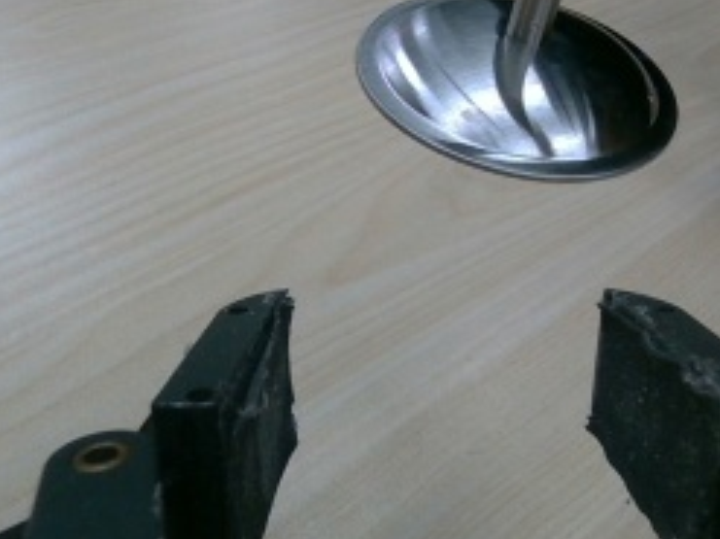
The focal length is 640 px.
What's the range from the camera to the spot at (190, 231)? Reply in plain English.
The estimated depth of the spot at (190, 231) from the camera is 21.2 centimeters.
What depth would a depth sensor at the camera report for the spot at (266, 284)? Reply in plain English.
In camera coordinates, the spot at (266, 284) has a depth of 20.0 centimeters.
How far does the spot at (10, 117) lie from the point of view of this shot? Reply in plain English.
Judging by eye, the spot at (10, 117) is 24.2 centimeters from the camera.
